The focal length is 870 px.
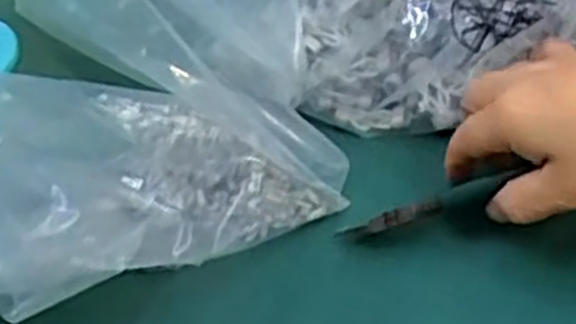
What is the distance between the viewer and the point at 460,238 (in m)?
0.43

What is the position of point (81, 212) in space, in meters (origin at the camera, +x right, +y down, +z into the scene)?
(-0.094, 0.024, 0.417)

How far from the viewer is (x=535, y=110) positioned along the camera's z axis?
37.5cm

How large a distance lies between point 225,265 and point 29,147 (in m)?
0.11

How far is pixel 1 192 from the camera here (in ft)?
1.26

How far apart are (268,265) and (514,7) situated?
183 mm

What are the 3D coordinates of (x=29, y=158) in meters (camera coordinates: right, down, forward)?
(-0.114, -0.001, 0.411)

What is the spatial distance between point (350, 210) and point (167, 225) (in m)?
0.10

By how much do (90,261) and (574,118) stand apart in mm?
225

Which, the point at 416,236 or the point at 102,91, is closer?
the point at 416,236

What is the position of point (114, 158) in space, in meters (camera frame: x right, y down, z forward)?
(-0.087, -0.001, 0.463)

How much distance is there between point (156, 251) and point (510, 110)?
0.18m

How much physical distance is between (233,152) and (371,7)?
119mm

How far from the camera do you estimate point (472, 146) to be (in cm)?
41.2

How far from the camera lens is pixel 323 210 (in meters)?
0.47

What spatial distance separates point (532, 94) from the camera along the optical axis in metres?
0.38

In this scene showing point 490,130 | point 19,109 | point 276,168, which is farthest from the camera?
point 276,168

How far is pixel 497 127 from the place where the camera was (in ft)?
1.28

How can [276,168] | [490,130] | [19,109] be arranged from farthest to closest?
[276,168], [19,109], [490,130]

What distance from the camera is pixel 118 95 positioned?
0.50m

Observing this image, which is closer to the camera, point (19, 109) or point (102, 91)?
point (19, 109)

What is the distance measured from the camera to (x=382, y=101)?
0.51m

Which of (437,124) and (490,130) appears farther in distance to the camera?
(437,124)
